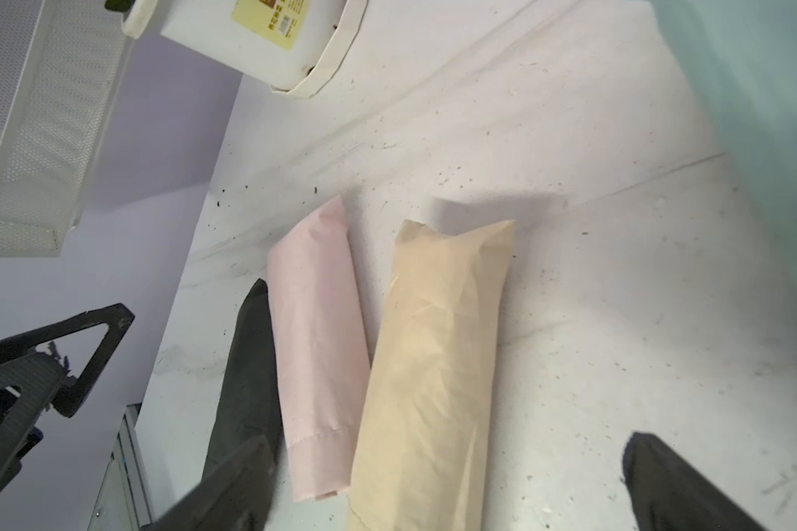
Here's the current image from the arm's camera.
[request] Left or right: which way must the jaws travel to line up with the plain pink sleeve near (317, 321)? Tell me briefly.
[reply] For the plain pink sleeve near (317, 321), it's left.
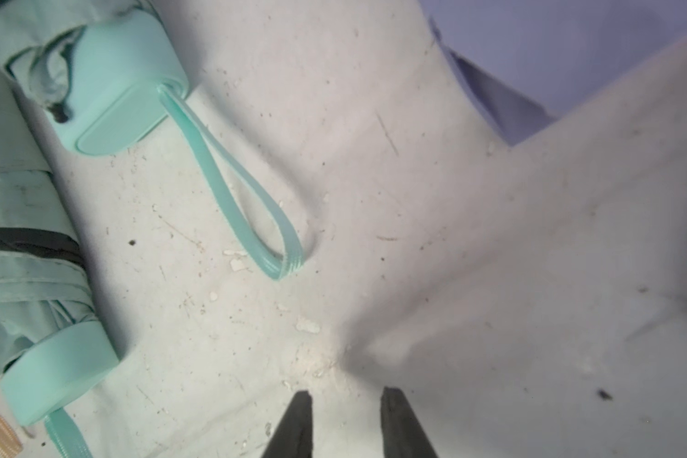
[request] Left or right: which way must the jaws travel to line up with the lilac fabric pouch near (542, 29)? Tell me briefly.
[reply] For the lilac fabric pouch near (542, 29), it's right.
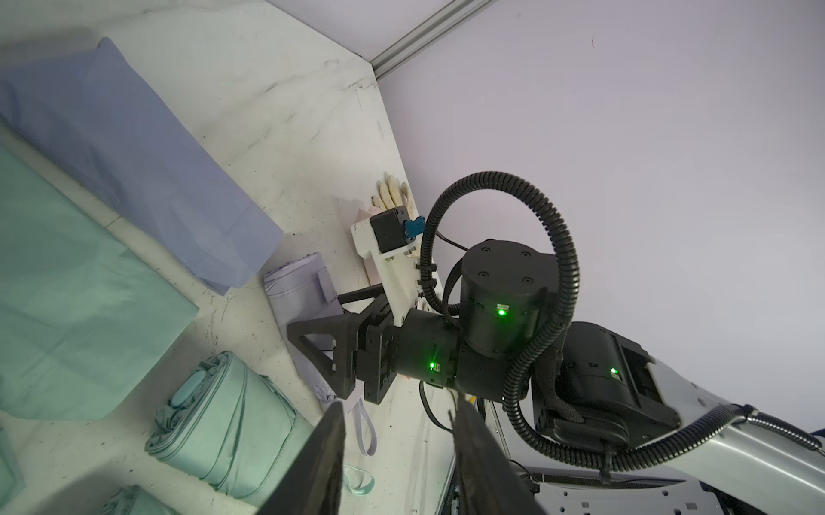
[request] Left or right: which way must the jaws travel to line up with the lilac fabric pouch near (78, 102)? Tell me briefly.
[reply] For the lilac fabric pouch near (78, 102), it's left.
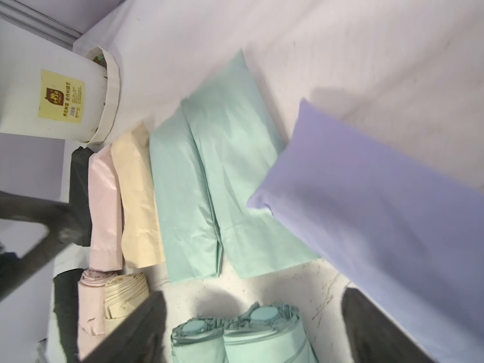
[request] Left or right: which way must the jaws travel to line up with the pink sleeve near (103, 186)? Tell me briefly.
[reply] For the pink sleeve near (103, 186), it's left.
